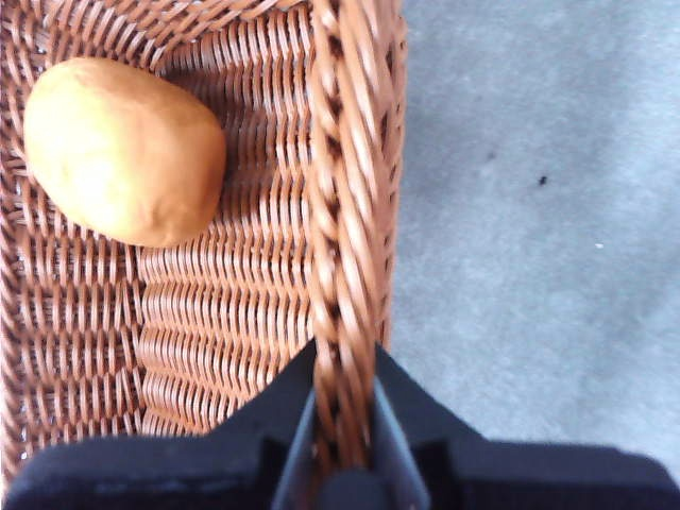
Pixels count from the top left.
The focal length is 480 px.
Q: Is the spot at (585,220) more remote from the camera than the spot at (181,216)?
(A) No
(B) Yes
A: (B) Yes
Q: Work out which of the potato near (122,149) and the spot at (412,188) is closer to the camera.
(A) the spot at (412,188)
(B) the potato near (122,149)
A: (B) the potato near (122,149)
Q: How far does the camera sit from the spot at (443,172)?
(A) 136 mm
(B) 592 mm
(C) 222 mm
(D) 362 mm
A: (C) 222 mm
Q: in the picture how much farther away the spot at (241,46) is than the spot at (159,148)
(A) 8 mm
(B) 15 mm
(C) 28 mm
A: (C) 28 mm
